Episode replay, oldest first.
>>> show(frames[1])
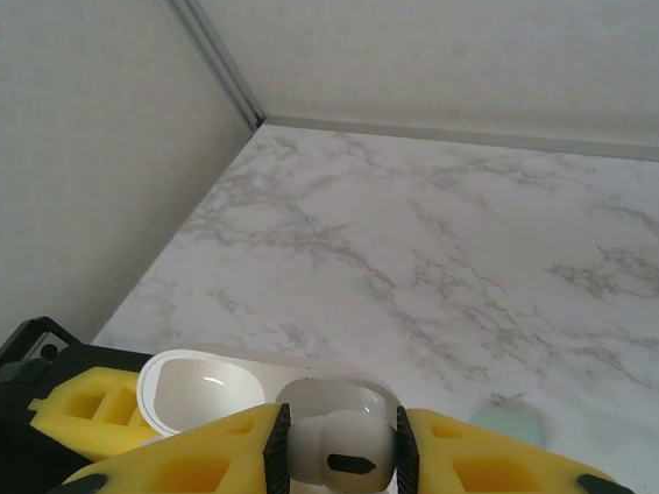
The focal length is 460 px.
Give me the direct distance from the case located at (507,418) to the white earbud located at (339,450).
0.354 meters
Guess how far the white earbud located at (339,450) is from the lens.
0.082 meters
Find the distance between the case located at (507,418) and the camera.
0.383 meters
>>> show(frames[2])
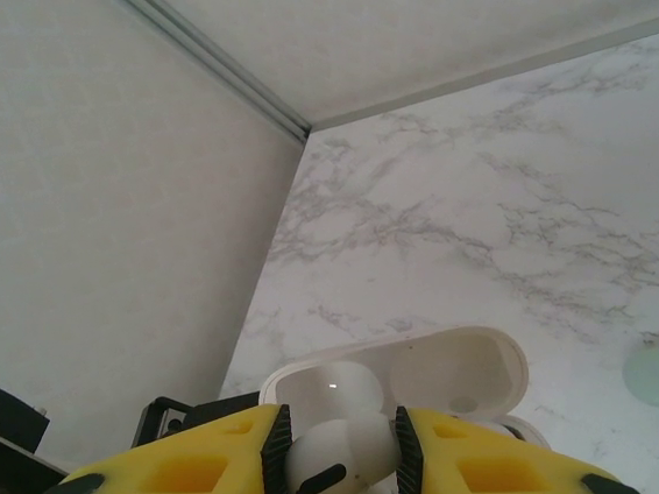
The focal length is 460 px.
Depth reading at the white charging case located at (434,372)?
0.099 meters
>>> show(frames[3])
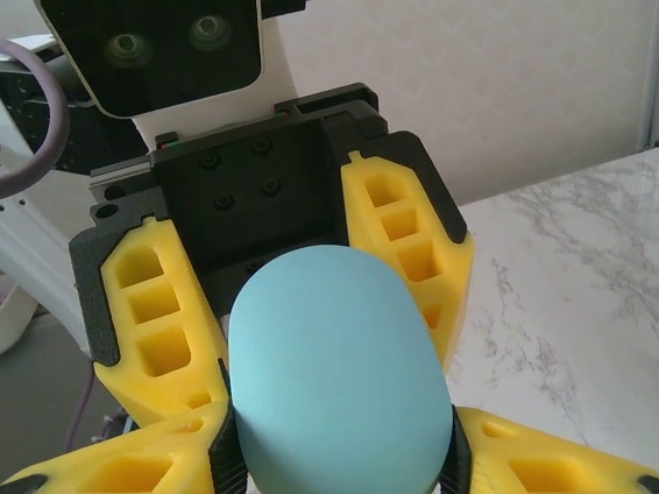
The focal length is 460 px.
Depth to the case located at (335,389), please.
0.083 meters
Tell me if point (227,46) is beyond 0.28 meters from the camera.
nope
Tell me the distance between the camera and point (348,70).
0.633 meters
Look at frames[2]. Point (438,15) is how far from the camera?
0.560 meters
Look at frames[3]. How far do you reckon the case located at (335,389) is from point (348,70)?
0.613 meters
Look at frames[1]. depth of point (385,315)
0.514 meters
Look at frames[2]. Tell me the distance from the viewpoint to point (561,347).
0.394 meters
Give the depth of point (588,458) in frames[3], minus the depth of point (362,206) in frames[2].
-0.589 meters
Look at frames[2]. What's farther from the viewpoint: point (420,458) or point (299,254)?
point (299,254)
